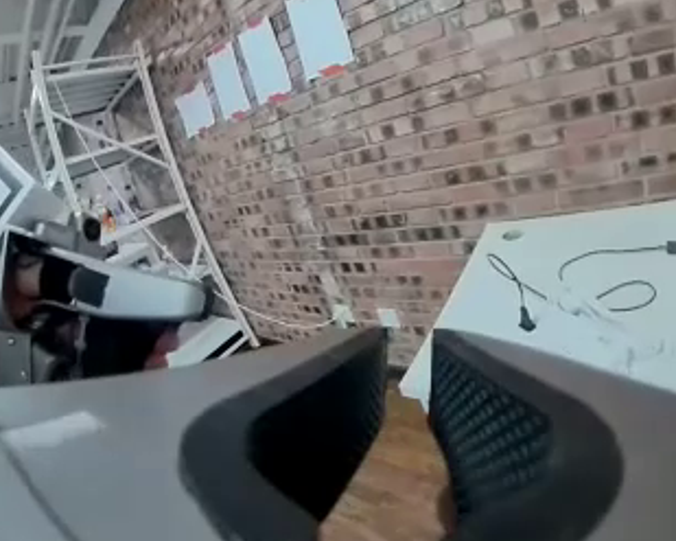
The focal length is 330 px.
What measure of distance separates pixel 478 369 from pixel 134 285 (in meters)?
0.192

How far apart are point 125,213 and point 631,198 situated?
2254 mm

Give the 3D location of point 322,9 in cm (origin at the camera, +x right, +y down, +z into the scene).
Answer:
(-8.6, -80.4, 84.1)

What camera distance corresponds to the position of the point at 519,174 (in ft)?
2.541

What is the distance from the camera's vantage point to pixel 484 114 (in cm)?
74.2

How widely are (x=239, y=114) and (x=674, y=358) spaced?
5.057 ft

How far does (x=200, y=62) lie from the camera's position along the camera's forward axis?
1.307 m

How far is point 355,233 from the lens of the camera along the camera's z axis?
49.23 inches

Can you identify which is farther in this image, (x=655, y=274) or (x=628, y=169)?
(x=628, y=169)

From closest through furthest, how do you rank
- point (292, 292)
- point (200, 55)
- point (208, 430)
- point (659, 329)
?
point (208, 430), point (659, 329), point (200, 55), point (292, 292)

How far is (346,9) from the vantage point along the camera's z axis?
796 mm

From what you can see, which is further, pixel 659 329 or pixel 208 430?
pixel 659 329

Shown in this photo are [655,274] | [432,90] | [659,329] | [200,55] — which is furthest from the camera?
[200,55]

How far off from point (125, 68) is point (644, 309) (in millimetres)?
2351

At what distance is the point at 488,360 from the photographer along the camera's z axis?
0.291 feet

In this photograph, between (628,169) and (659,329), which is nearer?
(659,329)

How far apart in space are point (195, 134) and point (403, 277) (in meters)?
1.257

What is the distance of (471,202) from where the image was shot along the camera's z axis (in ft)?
2.975

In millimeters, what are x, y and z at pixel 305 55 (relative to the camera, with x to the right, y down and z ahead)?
(-140, -705, 968)

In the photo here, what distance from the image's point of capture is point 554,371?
0.243 ft

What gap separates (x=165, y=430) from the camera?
0.062 m

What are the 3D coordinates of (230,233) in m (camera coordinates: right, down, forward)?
(-0.579, -0.182, 1.805)

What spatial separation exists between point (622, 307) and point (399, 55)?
0.830m
